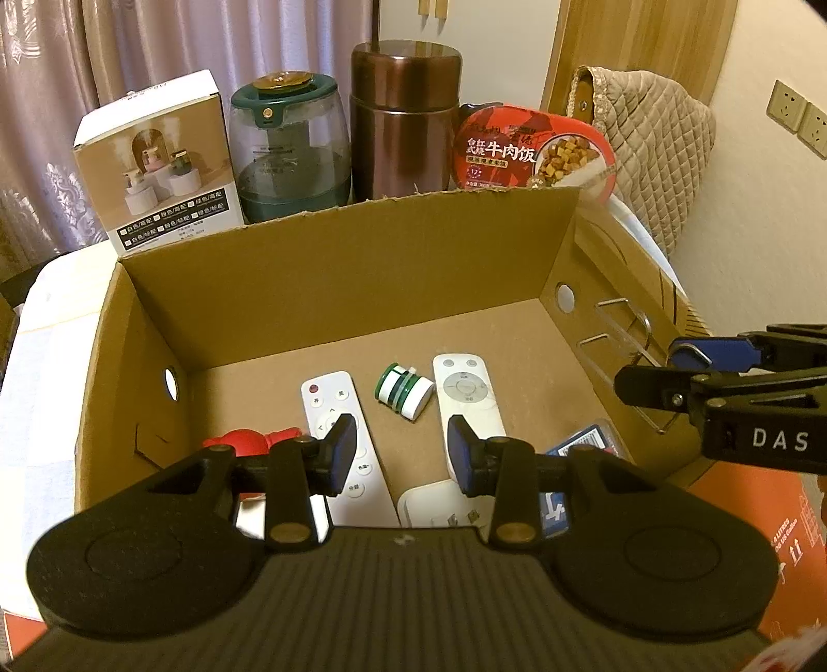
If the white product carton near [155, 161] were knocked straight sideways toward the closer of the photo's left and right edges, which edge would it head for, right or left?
left

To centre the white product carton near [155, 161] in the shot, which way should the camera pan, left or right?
left

